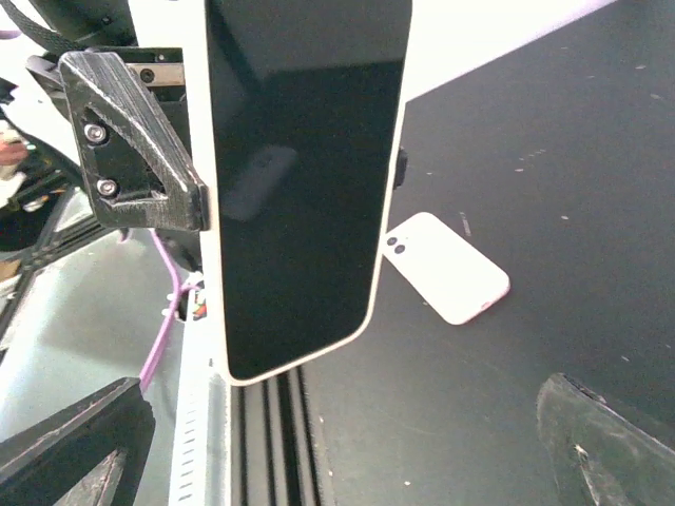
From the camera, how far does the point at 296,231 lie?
5.78 inches

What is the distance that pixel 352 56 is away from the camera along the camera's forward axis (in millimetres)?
129

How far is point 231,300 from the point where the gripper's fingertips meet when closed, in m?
0.063

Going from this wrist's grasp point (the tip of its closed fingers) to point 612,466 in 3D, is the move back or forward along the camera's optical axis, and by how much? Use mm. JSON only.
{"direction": "back", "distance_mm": 25}

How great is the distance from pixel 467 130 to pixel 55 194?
3.887ft

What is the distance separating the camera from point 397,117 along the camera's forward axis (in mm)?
150

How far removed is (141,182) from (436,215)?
0.403 metres

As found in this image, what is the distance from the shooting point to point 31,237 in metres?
1.293

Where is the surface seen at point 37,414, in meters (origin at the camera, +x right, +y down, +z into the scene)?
(-0.414, 0.225, 0.570)

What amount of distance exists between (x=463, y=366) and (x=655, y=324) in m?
0.157

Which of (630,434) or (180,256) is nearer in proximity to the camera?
(630,434)

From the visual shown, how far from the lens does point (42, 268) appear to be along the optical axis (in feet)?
2.856

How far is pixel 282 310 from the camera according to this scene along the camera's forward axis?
15.9cm

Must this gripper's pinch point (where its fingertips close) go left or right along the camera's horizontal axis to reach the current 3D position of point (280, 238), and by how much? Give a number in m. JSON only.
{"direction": "left", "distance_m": 0.021}

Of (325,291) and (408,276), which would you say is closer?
(325,291)

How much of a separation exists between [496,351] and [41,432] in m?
0.368

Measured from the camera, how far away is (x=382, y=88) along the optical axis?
0.141 metres

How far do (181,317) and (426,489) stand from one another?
394 mm

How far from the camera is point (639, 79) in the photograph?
1.703 feet

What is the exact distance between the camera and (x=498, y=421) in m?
0.335

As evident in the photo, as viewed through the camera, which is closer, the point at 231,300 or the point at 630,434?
the point at 630,434

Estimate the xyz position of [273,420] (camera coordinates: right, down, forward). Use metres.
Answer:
(-0.061, 0.169, 0.419)

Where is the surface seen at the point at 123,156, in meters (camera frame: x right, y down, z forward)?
(-0.079, -0.037, 0.155)

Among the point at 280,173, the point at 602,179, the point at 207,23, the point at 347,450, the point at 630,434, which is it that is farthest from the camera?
the point at 602,179

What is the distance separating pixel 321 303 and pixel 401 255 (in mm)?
326

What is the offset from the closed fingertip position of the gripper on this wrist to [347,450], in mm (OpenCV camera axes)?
(10, 143, 273)

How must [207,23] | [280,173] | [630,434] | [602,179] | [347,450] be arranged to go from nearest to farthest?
1. [630,434]
2. [207,23]
3. [280,173]
4. [347,450]
5. [602,179]
